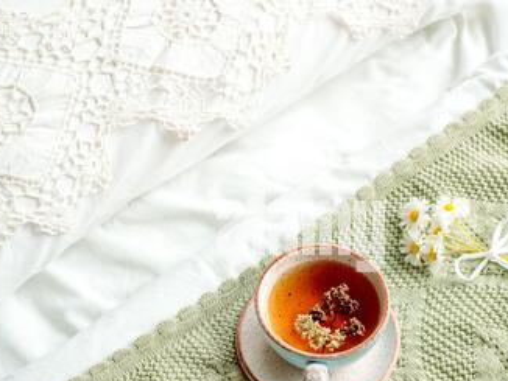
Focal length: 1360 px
[request] How far away does the chamomile flower bouquet seen at (446, 235) sit from the point where this was shot? Measure in meters.
[reply] About 1.24 m from the camera.
[request] How far away does the pink saucer seen at (292, 377) sit from the point where this was shot? Measure in meters.
[reply] About 1.16 m from the camera.
[request] How far away does the point at (312, 212) sit from the point where this was shot? Measure in meters.
[reply] About 1.29 m from the camera.
[request] How far away does the ceramic teacup seen at (318, 360) sit from the point where this was shot? Measure in meters.
[reply] About 1.12 m from the camera.
[request] How far away does the point at (145, 263) sit from the point where this was shot? Measure in meters.
[reply] About 1.25 m from the camera.
[request] How far away does the point at (416, 3) sit from the point where this was shot? Measure in meters.
[reply] About 1.36 m from the camera.
[request] depth from camera for the point at (429, 67)
Measure in meters.
[reply] About 1.39 m.
[request] I'm wondering how far the ceramic teacup seen at (318, 360) is from the pink saucer seen at (292, 377). Measure in meters.
[reply] It comes to 0.05 m.
